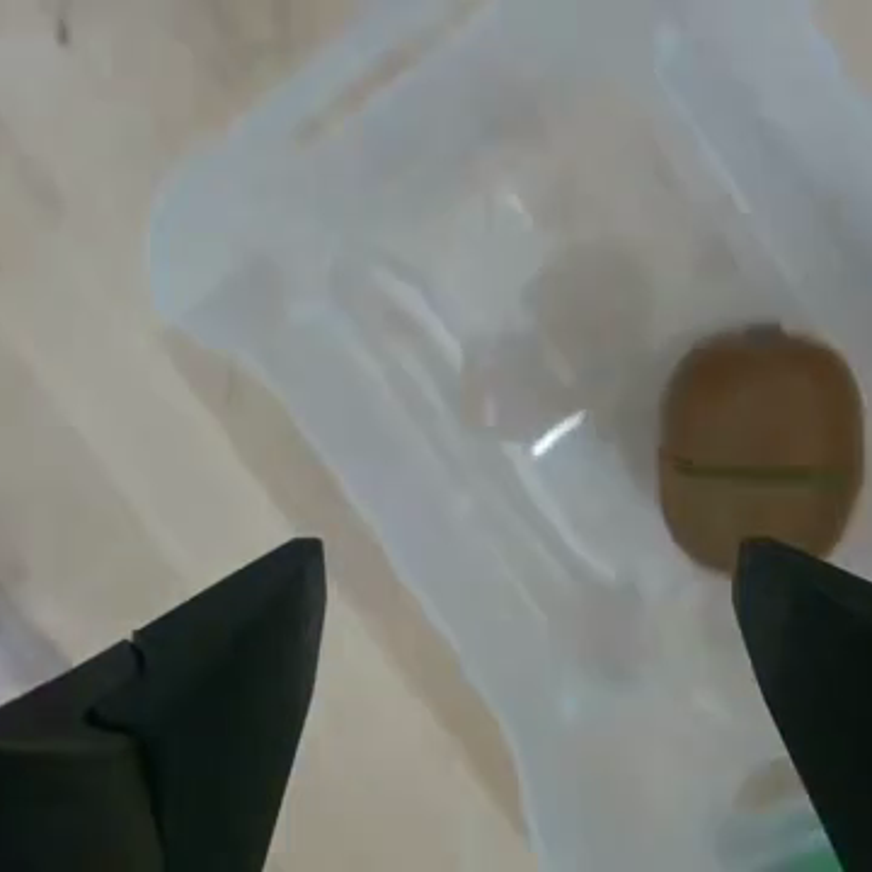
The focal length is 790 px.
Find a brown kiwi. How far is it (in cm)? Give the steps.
Position in the image: (764, 442)
Edges: (660, 450), (863, 450)
Size in the image = 863 − 660 = 203 px
Actual size ≈ 5.2 cm
Distance from the camera = focal length × actual size / size in the image = 790 × 5.2 / 203 = 20.2 cm
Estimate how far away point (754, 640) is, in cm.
10.2
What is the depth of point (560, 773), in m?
0.256
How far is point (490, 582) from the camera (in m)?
0.249
